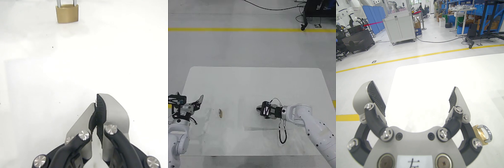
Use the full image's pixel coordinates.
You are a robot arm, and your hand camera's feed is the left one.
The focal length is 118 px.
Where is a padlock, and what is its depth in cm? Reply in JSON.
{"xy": [67, 12], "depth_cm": 23.2}
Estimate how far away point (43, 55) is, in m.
0.216
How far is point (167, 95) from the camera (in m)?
0.225
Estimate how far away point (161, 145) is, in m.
0.189
